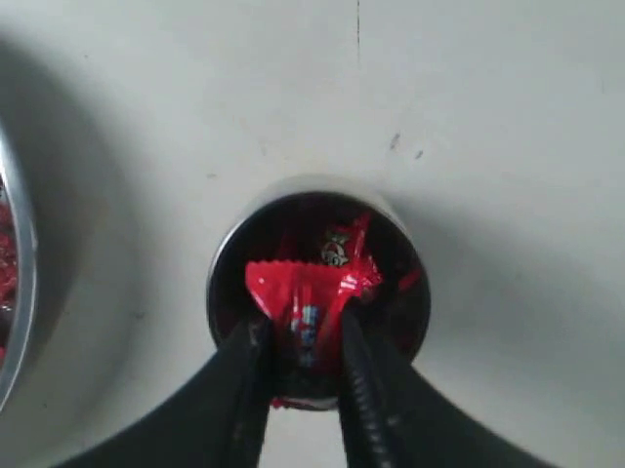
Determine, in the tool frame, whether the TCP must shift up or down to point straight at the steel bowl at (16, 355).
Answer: down
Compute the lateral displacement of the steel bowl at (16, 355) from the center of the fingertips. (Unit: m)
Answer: 0.111 m to the left
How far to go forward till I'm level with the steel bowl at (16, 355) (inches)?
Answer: 2.1 in
